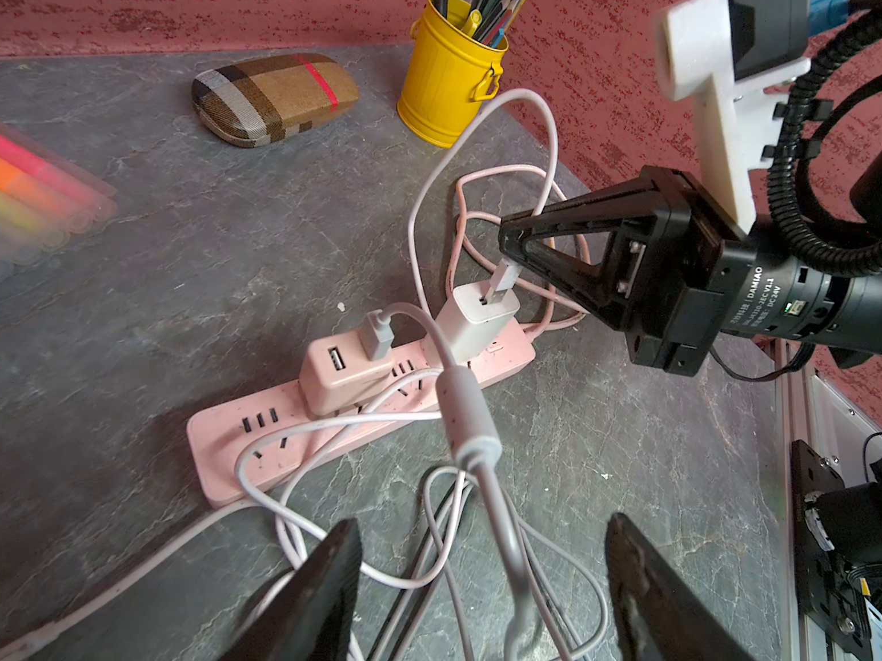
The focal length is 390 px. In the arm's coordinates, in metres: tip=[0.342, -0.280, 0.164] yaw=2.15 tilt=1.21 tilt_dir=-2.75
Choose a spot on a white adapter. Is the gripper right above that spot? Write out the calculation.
White adapter: pixel (472, 320)
Going straight down, the gripper lands at: (482, 533)
Gap right in the image ≈ 0.024 m (measured parallel to the ground, though from here the point appears left of the landing spot)
Gap up in the image ≈ 0.119 m
Image right, in the arm's axes = (cos(yaw), sin(yaw)) = (cos(2.15), sin(2.15)) = (-0.547, 0.837)
Image up, in the arm's axes = (-sin(yaw), cos(yaw)) = (-0.837, -0.547)
Move = gap right × image right + gap up × image up = 0.024 × (-0.547, 0.837) + 0.119 × (-0.837, -0.547) = (-0.113, -0.045) m
Goal = tip + move = (0.342, -0.280) + (-0.113, -0.045) = (0.229, -0.325) m
Distance to move = √((-0.113)² + (-0.045)²) = 0.122 m
Lined up (within 0.02 m)? 0.122 ≥ 0.02, so no
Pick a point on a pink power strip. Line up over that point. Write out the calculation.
Pink power strip: pixel (221, 429)
Going straight down, the gripper lands at: (482, 533)
Gap right in the image ≈ -0.085 m
Gap up in the image ≈ 0.060 m
Image right, in the arm's axes = (cos(yaw), sin(yaw)) = (cos(2.15), sin(2.15)) = (-0.547, 0.837)
Image up, in the arm's axes = (-sin(yaw), cos(yaw)) = (-0.837, -0.547)
Move = gap right × image right + gap up × image up = -0.085 × (-0.547, 0.837) + 0.060 × (-0.837, -0.547) = (-0.004, -0.104) m
Goal = tip + move = (0.342, -0.280) + (-0.004, -0.104) = (0.338, -0.384) m
Distance to move = √((-0.004)² + (-0.104)²) = 0.104 m
Lined up to begin with (within 0.02 m)? 0.104 ≥ 0.02, so no
